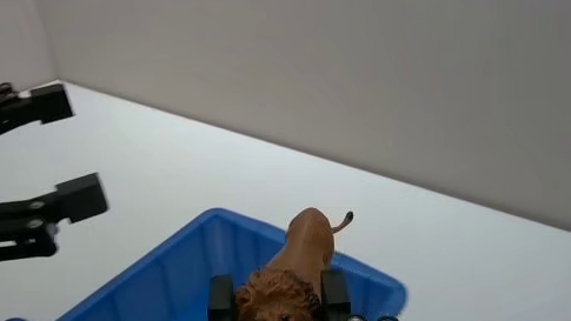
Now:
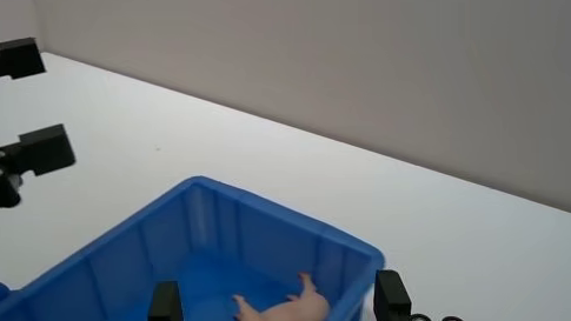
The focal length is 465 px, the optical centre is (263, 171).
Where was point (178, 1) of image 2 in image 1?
[187, 31]
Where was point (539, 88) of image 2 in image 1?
[547, 115]
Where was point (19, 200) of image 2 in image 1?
[55, 248]
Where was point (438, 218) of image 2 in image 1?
[451, 243]
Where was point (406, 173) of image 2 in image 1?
[417, 198]
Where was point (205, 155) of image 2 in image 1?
[217, 183]
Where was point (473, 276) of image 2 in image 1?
[490, 303]
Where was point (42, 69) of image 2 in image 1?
[70, 114]
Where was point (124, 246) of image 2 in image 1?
[145, 280]
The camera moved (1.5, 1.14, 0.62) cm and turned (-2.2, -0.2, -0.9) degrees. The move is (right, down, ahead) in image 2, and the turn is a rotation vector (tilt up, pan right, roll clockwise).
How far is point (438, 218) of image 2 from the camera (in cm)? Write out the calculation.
Match in image 1: (451, 243)
Lens distortion: small
Corrected for the turn = (451, 243) rotated by (2.2, 0.2, 0.9) degrees = (451, 228)
Disparity in x = 451 - 438 = 13 px
Pixels from centre = 451 - 263 = 188 px
Depth = (focal length * move right - pixels from centre * move ahead) / disparity = (465 * 1.5 - 188 * 0.62) / 13 = (697.5 - 116.56) / 13 = 580.94 / 13 = 44.7 cm
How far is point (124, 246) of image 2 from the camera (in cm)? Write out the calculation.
Match in image 1: (145, 280)
Lens distortion: small
Corrected for the turn = (145, 280) rotated by (2.2, 0.2, 0.9) degrees = (146, 259)
Disparity in x = 146 - 124 = 22 px
Pixels from centre = 146 - 263 = -117 px
Depth = (focal length * move right - pixels from centre * move ahead) / disparity = (465 * 1.5 - (-117) * 0.62) / 22 = (697.5 - (-72.54)) / 22 = 770.04 / 22 = 35.0 cm
